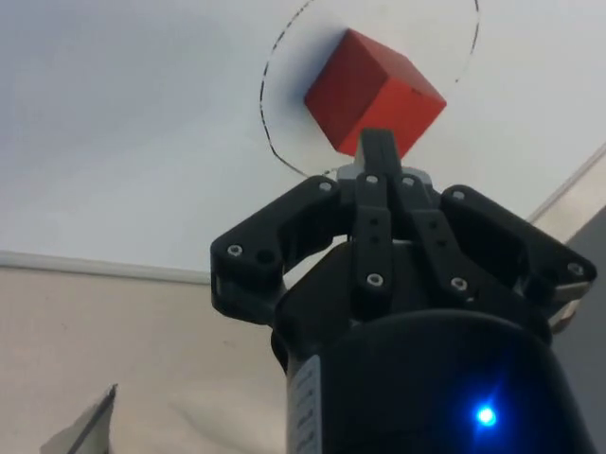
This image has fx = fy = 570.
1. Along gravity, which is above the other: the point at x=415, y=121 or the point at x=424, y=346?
The point at x=424, y=346 is higher.
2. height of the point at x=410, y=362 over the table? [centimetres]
Its height is 23.9 centimetres.
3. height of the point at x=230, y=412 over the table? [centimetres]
Its height is 0.0 centimetres.
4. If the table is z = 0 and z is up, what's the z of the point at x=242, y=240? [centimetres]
It's 17.9 centimetres up.
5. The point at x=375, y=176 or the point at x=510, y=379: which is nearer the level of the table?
It's the point at x=375, y=176.
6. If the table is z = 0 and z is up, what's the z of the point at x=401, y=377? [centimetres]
It's 24.1 centimetres up.
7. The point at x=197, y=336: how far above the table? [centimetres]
Its height is 0.0 centimetres.
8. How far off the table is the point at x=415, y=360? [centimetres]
It's 23.9 centimetres up.
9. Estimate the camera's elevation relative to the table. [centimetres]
The camera is at 28.2 centimetres.
